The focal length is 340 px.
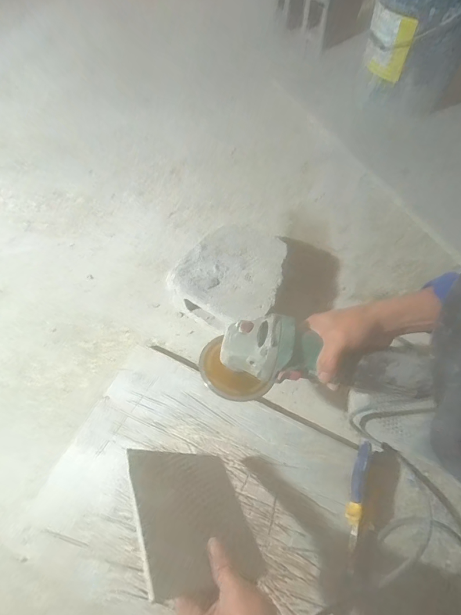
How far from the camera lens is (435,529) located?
0.485 meters

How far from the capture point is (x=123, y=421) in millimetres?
548

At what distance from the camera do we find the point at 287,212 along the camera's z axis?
2.610ft

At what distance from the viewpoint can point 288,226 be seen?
782 mm

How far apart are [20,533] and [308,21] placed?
1.621 meters

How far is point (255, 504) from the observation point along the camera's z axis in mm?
488

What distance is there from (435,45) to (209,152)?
652mm

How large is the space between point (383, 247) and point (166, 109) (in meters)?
0.754

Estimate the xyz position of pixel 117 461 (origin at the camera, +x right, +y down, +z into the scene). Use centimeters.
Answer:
(-17.1, 23.4, 51.9)

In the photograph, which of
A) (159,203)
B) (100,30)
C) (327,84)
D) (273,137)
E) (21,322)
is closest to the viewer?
(21,322)

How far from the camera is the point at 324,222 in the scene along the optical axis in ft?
2.564

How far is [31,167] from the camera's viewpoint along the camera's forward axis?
933 millimetres

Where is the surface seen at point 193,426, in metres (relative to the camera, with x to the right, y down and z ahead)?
(-0.059, 0.190, 0.545)

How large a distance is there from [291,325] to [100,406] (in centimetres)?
35.4

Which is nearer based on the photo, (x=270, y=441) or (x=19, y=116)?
(x=270, y=441)

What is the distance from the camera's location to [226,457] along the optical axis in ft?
1.709

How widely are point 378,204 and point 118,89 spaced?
3.061ft

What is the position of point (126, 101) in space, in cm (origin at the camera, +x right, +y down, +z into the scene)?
(-33.5, -66.6, 110.6)

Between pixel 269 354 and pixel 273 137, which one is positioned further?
pixel 273 137

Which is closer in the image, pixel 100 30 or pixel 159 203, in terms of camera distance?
pixel 159 203

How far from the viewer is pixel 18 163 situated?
37.25 inches

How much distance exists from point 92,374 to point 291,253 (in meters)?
0.487

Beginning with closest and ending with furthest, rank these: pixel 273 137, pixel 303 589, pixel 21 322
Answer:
pixel 303 589 < pixel 21 322 < pixel 273 137
